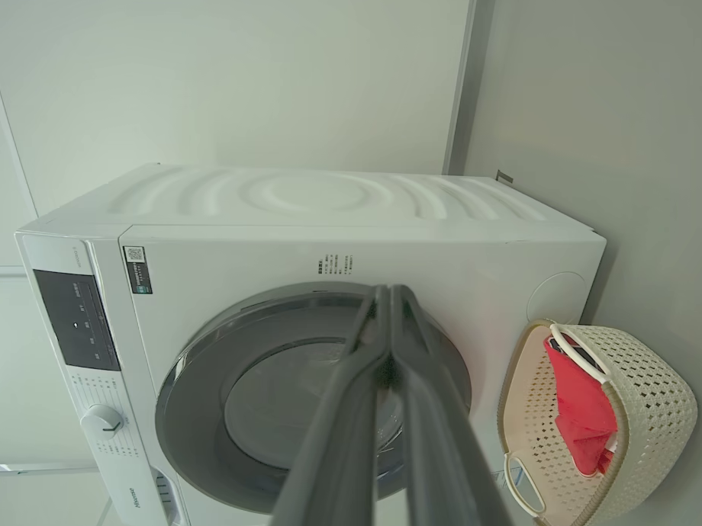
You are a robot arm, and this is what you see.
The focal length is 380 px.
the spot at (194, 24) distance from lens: 32 inches
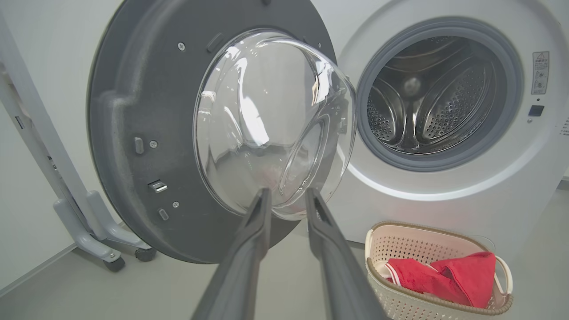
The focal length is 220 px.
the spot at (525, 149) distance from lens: 16 inches
